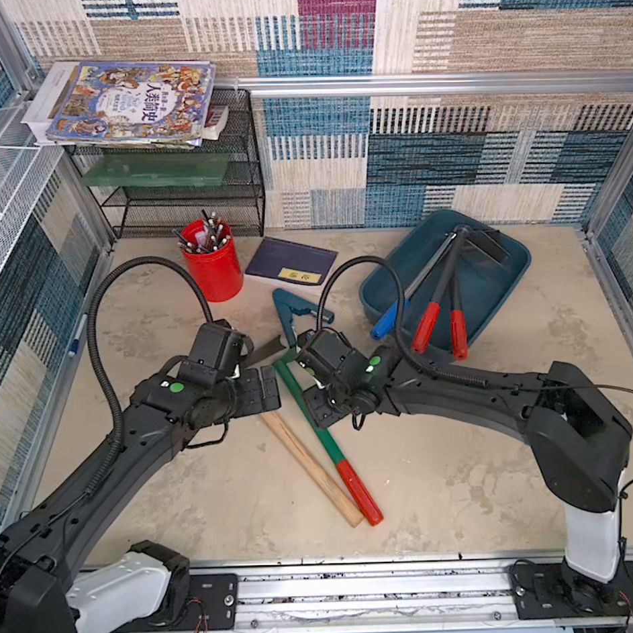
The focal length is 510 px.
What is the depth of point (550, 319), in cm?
107.0
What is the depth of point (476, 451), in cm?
89.5
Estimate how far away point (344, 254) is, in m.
1.199
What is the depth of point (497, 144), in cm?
110.6
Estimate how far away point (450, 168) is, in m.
1.148
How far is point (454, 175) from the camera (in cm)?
116.5
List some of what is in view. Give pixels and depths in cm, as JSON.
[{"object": "green tray on shelf", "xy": [217, 166], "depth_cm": 103.7}, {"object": "dark blue notebook", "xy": [280, 265], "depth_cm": 115.8}, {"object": "black wire mesh shelf", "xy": [242, 183], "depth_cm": 97.7}]
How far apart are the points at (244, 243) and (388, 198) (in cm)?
36.1
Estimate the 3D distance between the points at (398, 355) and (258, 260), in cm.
60.6
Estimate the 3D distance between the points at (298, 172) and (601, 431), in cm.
81.9
